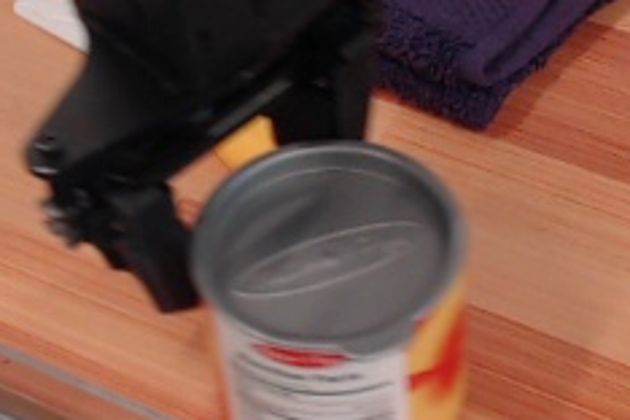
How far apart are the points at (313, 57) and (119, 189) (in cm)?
6.5
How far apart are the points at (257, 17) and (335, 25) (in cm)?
3.5
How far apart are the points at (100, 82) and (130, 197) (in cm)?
2.8
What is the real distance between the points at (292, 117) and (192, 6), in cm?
8.7
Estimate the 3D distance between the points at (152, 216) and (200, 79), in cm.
3.4
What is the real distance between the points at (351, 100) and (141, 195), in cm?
6.7
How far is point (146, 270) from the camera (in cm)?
38.7
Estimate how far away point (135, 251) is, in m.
0.380
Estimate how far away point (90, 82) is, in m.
0.373
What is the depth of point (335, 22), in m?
0.404
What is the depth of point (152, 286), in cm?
39.4
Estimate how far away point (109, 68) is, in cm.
37.6
